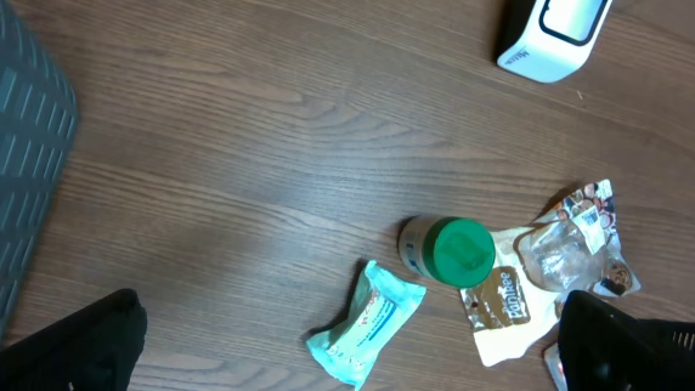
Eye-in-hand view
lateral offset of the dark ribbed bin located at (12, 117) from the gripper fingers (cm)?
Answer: Something like 20.8 cm to the left.
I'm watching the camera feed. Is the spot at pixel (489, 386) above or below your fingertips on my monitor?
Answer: The spot at pixel (489, 386) appears below the fingertips in the frame.
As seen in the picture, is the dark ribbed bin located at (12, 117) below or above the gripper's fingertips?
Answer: In the picture, the dark ribbed bin located at (12, 117) is above the gripper's fingertips.
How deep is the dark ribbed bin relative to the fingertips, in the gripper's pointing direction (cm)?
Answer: The dark ribbed bin is 16.9 cm ahead.
